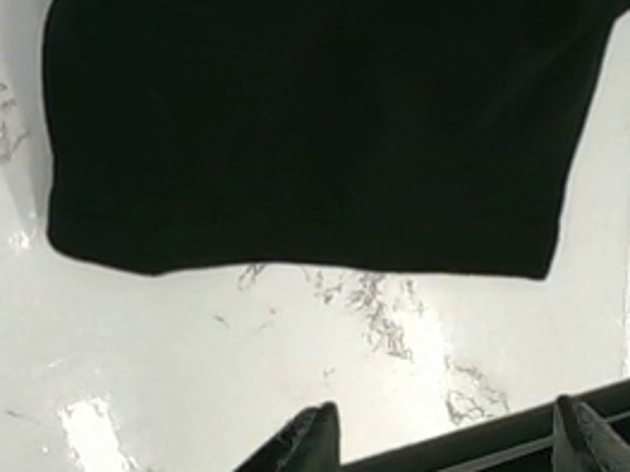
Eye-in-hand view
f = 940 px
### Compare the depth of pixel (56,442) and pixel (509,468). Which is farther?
Pixel (509,468).

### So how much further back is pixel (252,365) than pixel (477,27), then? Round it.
Roughly 4 inches.

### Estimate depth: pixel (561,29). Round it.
Roughly 9 inches.

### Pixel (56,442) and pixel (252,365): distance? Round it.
Roughly 3 inches.

